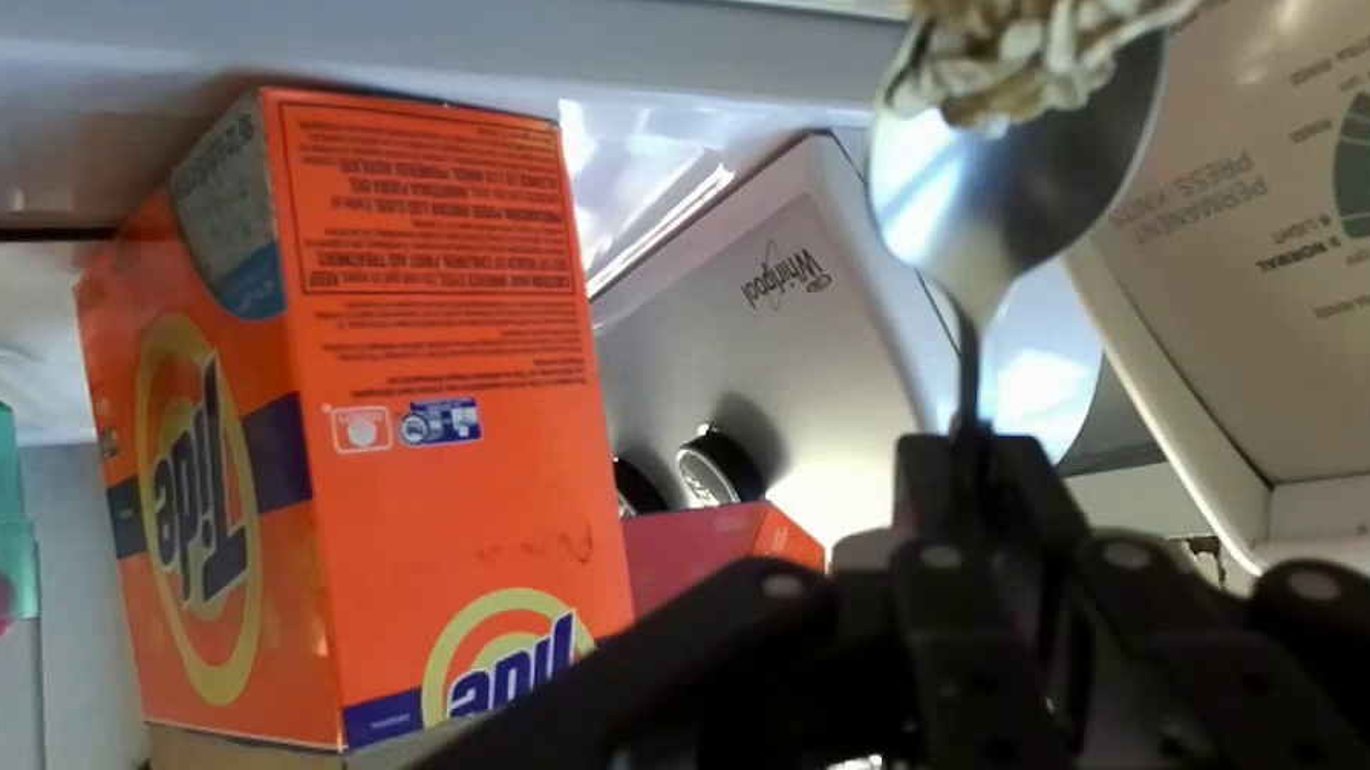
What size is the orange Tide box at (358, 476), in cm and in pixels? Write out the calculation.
Physical size ≈ 17.9 cm
Opposite edges: (297, 90), (400, 734)
Apparent size = √((400 − 297)² + (734 − 90)²) = 652 px
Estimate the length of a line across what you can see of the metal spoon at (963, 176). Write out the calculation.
Physical size ≈ 3.0 cm
Opposite edges: (875, 125), (1073, 241)
Apparent size = √((1073 − 875)² + (241 − 125)²) = 229 px
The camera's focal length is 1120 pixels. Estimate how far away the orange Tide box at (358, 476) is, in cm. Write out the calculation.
Depth = focal length × physical size / apparent size = 1120 × 17.9 / 652 = 30.7 cm
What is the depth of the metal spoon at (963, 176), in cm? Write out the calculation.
Depth = focal length × physical size / apparent size = 1120 × 3.0 / 229 = 14.7 cm
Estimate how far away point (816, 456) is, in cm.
49.7
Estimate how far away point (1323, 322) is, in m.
0.27
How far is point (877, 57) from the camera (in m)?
0.40
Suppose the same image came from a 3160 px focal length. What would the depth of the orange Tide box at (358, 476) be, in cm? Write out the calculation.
Depth = focal length × physical size / apparent size = 3160 × 17.9 / 652 = 86.8 cm
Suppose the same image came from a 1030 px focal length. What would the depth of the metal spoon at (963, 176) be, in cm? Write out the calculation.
Depth = focal length × physical size / apparent size = 1030 × 3.0 / 229 = 13.5 cm
